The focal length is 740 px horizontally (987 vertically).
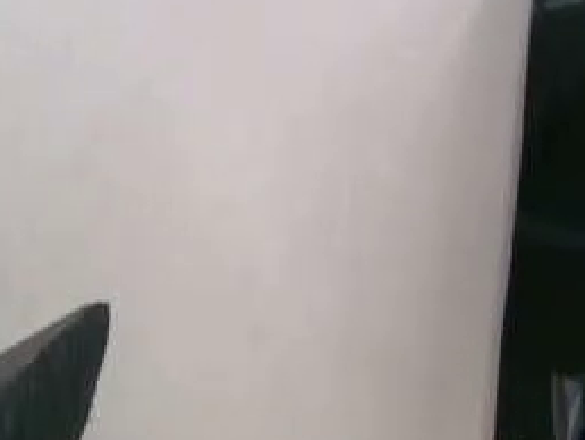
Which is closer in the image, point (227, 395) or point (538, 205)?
point (538, 205)

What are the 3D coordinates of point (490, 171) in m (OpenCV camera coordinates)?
(0.143, -0.026, 0.523)

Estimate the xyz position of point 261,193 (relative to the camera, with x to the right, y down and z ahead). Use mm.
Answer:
(-21, -13, 542)

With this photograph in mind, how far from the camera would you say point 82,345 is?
117 millimetres

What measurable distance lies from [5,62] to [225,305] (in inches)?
7.90

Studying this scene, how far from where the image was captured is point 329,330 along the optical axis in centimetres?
56.4

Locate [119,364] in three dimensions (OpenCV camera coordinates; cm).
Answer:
(-13.6, 8.6, 58.5)

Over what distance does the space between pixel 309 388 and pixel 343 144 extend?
0.151m

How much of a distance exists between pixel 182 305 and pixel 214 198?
0.071 m

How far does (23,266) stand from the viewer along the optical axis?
570 mm

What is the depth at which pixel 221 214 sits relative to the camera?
1.800ft

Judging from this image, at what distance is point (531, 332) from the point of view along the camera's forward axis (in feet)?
1.606

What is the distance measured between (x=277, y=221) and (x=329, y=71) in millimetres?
90

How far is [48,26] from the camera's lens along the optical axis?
526 mm

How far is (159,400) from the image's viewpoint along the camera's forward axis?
59.1cm

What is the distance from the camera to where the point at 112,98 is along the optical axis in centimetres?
53.4

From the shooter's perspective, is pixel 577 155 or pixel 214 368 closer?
pixel 577 155

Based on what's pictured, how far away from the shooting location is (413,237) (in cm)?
54.0

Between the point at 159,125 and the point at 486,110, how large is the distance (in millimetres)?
230

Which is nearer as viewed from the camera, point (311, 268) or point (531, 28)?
point (531, 28)

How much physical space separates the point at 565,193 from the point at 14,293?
16.12 inches
